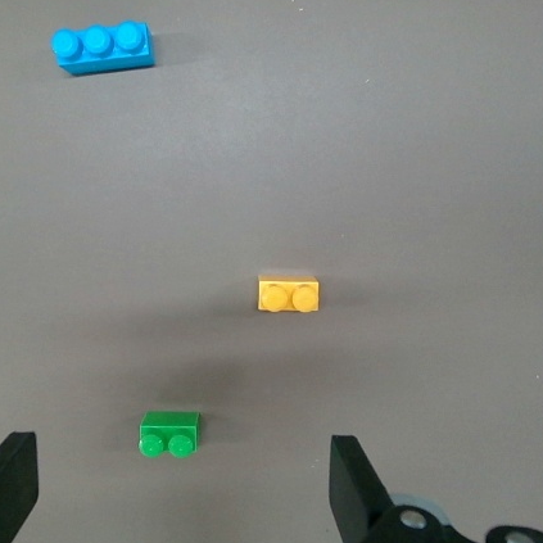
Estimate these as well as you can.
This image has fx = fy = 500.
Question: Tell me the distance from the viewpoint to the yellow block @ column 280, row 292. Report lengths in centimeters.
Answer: 51.3 centimeters.

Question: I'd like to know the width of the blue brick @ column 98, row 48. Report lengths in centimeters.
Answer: 4.7 centimeters.

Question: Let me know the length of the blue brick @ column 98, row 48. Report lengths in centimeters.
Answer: 9.5 centimeters.

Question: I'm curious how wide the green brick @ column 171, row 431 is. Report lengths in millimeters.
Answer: 63 millimeters.

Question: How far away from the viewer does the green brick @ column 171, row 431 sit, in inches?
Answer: 21.4 inches.

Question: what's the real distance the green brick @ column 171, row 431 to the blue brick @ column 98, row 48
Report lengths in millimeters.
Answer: 405 millimeters.

